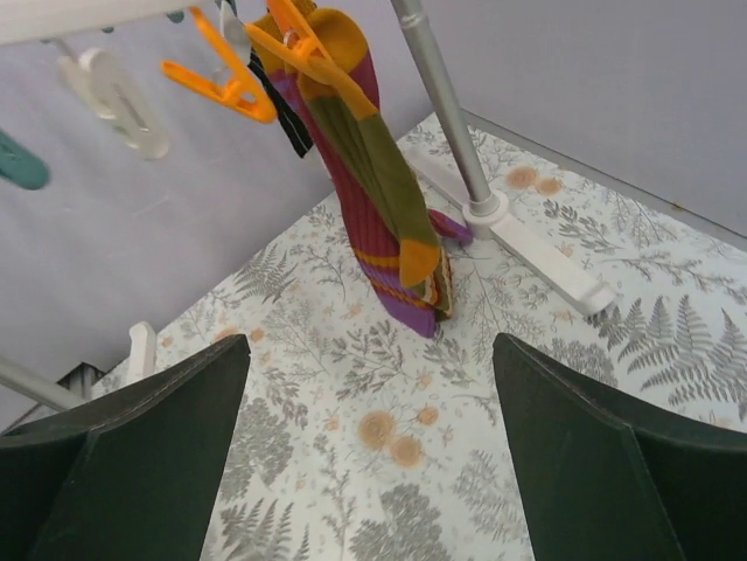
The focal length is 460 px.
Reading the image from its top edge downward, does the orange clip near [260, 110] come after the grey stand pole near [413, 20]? Yes.
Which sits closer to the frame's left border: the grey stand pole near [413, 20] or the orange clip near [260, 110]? The orange clip.
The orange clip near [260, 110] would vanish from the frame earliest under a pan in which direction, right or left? Right.
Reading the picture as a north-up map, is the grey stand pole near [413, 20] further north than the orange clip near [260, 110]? Yes.
